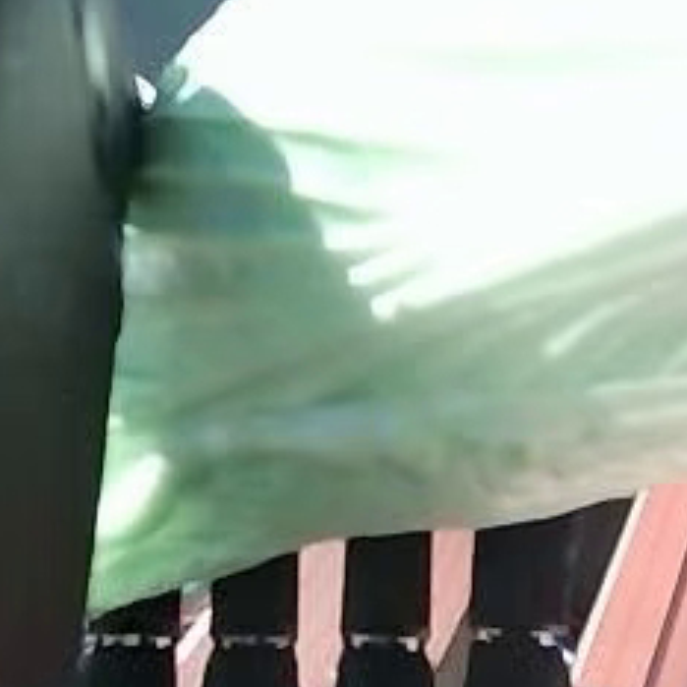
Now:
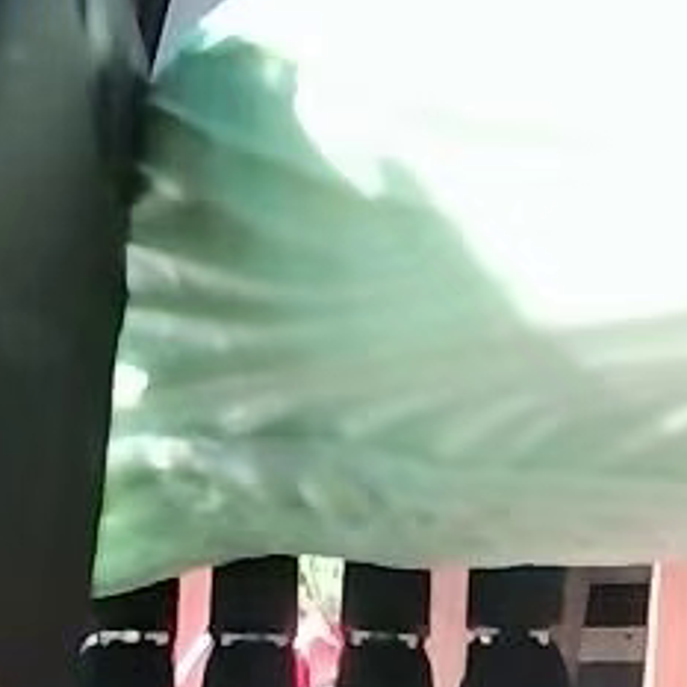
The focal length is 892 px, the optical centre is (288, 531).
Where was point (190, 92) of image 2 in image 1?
moved
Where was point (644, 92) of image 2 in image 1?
out of view
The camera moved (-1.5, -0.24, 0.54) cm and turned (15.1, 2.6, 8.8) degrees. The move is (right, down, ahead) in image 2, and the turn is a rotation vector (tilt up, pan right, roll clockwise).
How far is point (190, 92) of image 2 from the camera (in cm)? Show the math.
In image 1: it moved, so can't triangulate
Depth ≈ 8.8 cm
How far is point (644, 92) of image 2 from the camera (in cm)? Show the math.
In image 1: out of view, so can't triangulate
Depth ≈ 8.0 cm
